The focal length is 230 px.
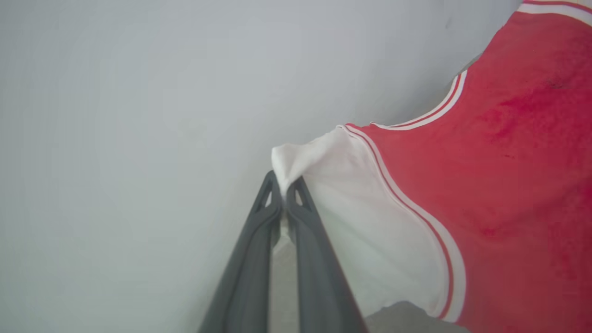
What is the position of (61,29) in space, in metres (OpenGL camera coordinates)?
(-0.286, 0.158, -0.256)

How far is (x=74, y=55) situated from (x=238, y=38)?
0.213 metres

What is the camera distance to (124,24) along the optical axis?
30.9cm

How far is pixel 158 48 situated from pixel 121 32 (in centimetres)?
6.0

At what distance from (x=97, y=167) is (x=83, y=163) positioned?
0.65 inches

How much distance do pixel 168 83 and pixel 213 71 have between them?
2.59 inches

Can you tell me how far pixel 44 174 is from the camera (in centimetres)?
28.8

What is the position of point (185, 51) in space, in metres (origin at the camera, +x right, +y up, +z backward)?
(-0.157, 0.154, -0.317)

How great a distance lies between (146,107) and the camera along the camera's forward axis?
0.310 meters

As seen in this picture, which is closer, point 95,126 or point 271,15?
point 95,126

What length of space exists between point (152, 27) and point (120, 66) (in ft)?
0.236

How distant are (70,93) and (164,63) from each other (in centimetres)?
12.4

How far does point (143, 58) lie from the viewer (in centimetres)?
30.0

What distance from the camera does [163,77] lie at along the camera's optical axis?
31.2cm

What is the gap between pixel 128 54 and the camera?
0.966 ft

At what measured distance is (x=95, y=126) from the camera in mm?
293

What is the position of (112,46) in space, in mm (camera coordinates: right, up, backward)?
(-244, 151, -288)

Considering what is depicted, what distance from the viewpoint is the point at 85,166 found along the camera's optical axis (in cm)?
30.1

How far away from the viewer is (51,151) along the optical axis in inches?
11.11
